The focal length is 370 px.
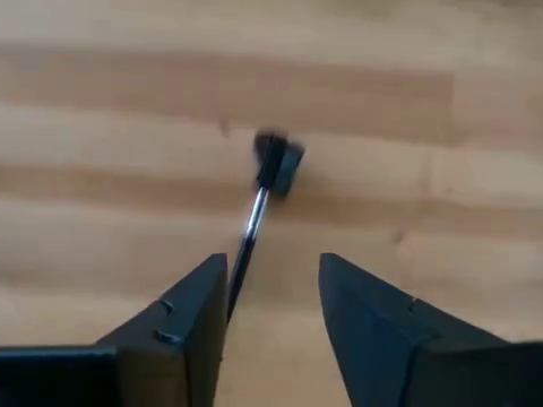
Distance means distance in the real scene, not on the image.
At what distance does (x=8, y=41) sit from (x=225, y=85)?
0.099 m

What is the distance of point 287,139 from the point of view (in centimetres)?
17.4

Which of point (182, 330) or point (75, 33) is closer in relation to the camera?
point (182, 330)

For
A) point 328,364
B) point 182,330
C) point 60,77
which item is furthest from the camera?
point 328,364

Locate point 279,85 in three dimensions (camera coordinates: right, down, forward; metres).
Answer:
(0.004, -0.055, 0.174)

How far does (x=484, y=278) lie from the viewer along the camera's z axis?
191mm

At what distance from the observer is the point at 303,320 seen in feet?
0.589

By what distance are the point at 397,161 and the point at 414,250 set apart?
4.5cm

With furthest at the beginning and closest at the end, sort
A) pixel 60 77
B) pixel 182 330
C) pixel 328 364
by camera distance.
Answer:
pixel 328 364, pixel 60 77, pixel 182 330

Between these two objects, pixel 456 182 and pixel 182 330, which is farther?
pixel 456 182

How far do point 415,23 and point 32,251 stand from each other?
21.1 cm

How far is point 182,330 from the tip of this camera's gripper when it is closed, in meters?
0.052

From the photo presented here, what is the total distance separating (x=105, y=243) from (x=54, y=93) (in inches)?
2.85

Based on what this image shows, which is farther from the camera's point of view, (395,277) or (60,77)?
(395,277)

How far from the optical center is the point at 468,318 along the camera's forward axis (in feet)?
0.625

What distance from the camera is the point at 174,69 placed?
0.545 ft

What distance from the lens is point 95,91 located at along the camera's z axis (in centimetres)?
16.1

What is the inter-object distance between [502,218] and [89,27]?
0.218 metres

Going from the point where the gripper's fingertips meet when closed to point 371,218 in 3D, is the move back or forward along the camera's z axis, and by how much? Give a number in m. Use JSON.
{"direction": "forward", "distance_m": 0.073}

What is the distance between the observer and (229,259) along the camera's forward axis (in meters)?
0.174

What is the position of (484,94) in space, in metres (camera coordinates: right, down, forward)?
(0.104, -0.053, 0.187)

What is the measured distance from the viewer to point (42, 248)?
0.161 m

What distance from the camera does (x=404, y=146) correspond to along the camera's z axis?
183mm

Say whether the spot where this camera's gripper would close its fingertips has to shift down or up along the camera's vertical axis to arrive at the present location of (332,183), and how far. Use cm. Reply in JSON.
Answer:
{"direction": "up", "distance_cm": 2.9}

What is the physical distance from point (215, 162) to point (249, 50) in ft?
0.179

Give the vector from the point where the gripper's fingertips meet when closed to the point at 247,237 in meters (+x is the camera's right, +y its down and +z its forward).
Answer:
(-0.014, -0.003, 0.065)

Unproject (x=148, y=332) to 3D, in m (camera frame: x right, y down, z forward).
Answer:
(-0.020, 0.021, 0.059)
